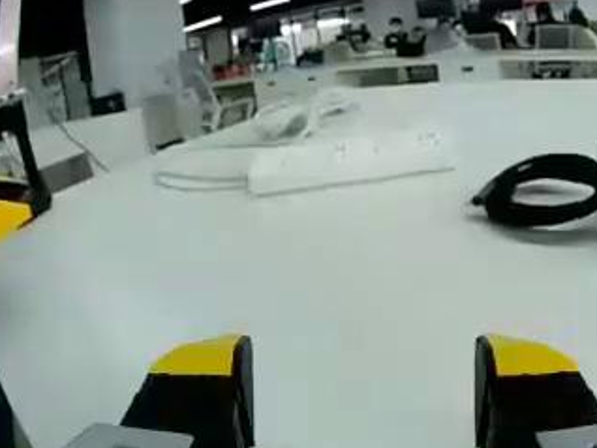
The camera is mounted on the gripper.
[request] Can you tell how far point (102, 70) is from the camera? Use feet. Roughly is fine.
[reply] Approximately 14 ft
[request] Can you tell how far point (412, 68) is from the camera? Use feet. Roughly is fine.
[reply] Approximately 10 ft
[request] Can you tell how far point (532, 32) is from the camera? Use feet. Roughly is fine.
[reply] Approximately 11 ft
